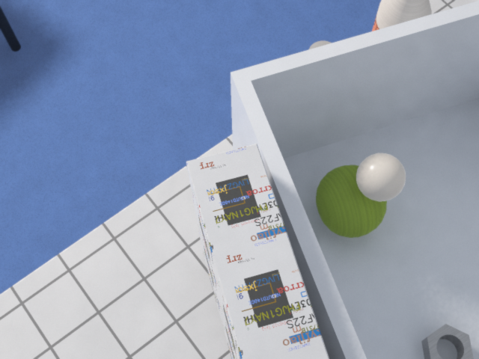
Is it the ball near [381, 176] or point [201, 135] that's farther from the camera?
Point [201, 135].
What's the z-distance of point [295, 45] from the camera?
About 1799 mm.
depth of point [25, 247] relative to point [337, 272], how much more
Something like 921 mm.
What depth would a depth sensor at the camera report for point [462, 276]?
The depth is 627 mm.
